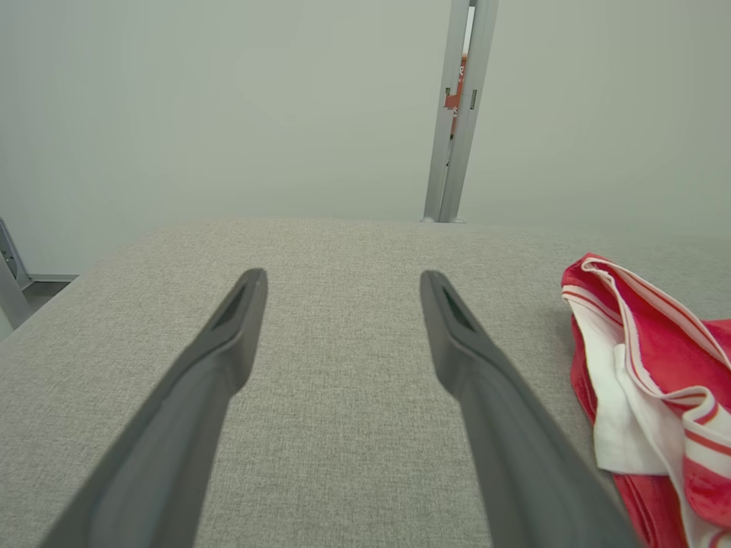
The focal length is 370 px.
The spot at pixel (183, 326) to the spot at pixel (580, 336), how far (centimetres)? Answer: ~29.2 cm
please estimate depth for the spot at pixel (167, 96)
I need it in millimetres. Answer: About 663 mm.
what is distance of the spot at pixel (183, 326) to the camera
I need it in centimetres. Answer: Around 28.9 cm.
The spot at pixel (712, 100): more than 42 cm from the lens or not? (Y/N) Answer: Y
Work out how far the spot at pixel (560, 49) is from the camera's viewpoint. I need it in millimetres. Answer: Roughly 669 mm from the viewpoint.
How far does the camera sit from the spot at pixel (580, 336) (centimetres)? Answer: The spot at pixel (580, 336) sits about 26.3 cm away.
